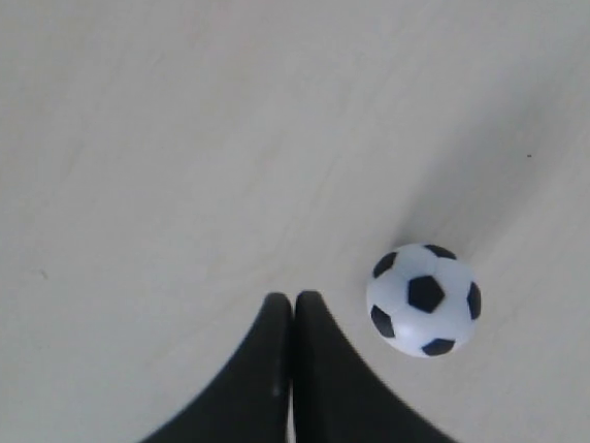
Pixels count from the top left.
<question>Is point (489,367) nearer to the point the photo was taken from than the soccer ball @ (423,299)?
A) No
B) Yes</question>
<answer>A) No</answer>
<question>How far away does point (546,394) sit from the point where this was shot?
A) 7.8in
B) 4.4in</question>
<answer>A) 7.8in</answer>
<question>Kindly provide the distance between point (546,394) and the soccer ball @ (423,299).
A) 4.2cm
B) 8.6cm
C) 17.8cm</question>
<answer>B) 8.6cm</answer>
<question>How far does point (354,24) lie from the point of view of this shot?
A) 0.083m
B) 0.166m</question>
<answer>B) 0.166m</answer>
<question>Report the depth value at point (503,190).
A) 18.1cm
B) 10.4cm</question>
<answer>A) 18.1cm</answer>
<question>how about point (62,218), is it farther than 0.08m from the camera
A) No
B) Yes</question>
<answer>B) Yes</answer>
